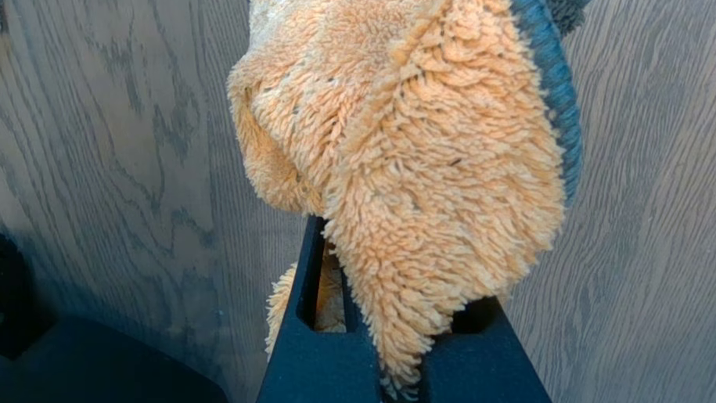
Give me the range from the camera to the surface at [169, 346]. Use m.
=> around 0.522 m
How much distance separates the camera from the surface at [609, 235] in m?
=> around 0.473 m
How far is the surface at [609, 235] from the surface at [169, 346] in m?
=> around 0.449 m
